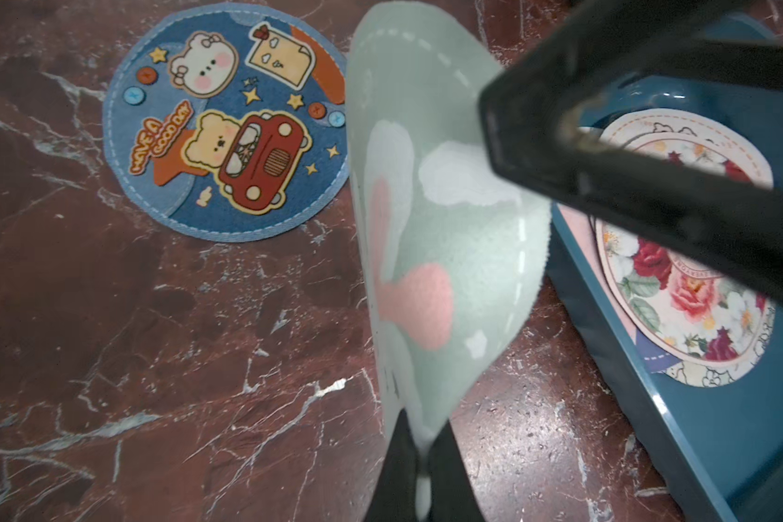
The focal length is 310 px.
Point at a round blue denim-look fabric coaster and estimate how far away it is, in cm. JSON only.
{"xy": [224, 123], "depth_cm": 23.6}
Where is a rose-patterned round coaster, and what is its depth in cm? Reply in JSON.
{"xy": [676, 297], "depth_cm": 23.7}
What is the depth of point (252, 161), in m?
0.234
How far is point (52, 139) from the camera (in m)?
0.217
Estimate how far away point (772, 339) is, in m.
0.274
